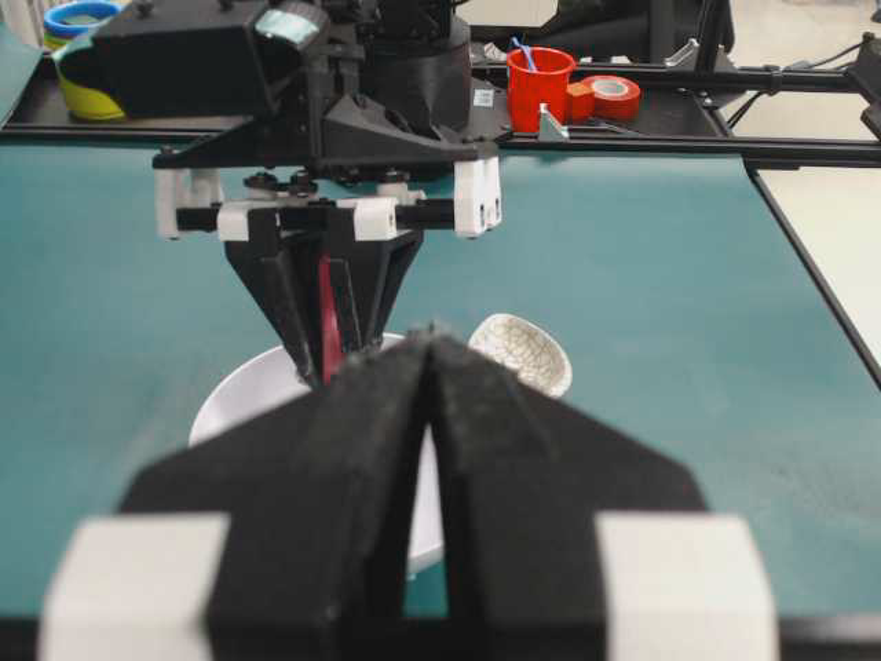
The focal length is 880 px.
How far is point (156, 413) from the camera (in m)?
0.517
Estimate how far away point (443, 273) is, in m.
0.636
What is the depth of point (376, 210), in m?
0.316
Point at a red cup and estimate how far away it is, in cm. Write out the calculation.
Position in the image: (540, 86)
Opposite edges: (508, 89), (566, 89)
Span in the image = 566 − 508 = 58 px
Real span ≈ 5.4 cm
Distance = focal length × real span ÷ span in the image = 880 × 5.4 ÷ 58 = 81.9 cm
